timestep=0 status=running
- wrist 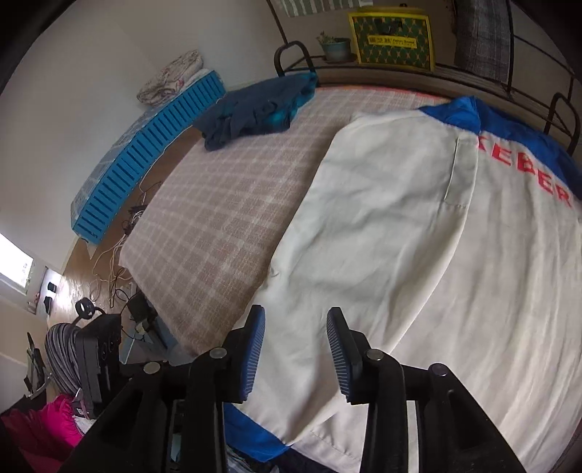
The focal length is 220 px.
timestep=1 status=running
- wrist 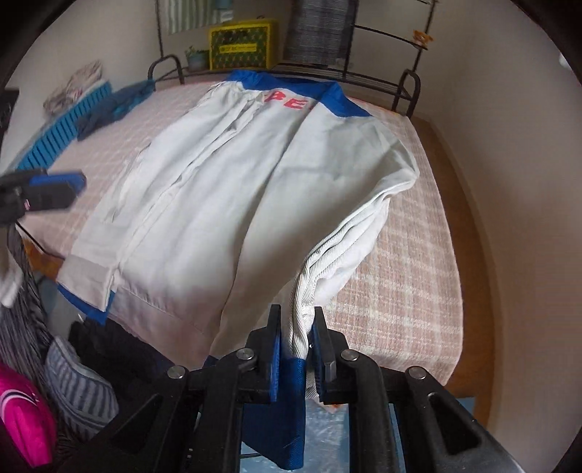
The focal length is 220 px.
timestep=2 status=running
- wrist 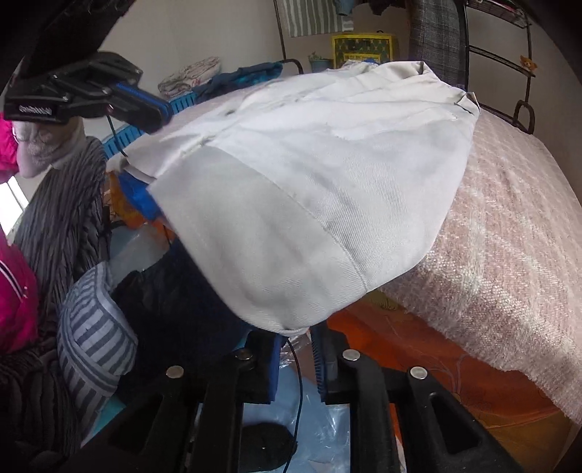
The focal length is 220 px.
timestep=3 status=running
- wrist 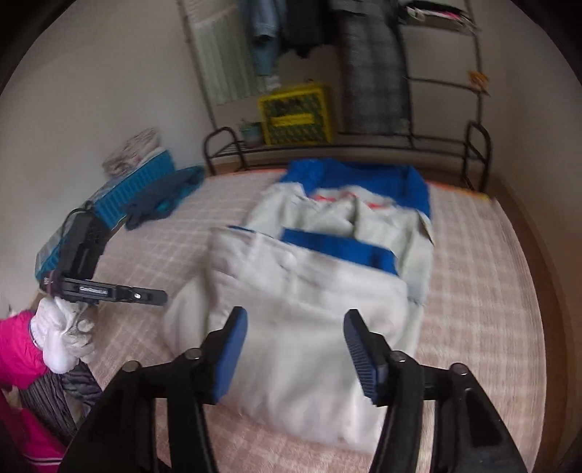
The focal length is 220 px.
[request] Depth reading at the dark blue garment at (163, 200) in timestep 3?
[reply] 21 inches.
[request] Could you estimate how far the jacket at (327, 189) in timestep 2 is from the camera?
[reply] 4 inches.
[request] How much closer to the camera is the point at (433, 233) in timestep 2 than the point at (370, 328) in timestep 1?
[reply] 5 inches.
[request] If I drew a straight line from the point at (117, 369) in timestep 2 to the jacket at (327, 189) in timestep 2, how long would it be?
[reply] 14 inches.
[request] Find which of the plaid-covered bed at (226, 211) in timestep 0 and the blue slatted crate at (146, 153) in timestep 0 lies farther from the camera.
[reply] The blue slatted crate.
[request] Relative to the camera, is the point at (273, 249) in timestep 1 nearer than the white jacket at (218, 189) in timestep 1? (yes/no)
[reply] Yes.
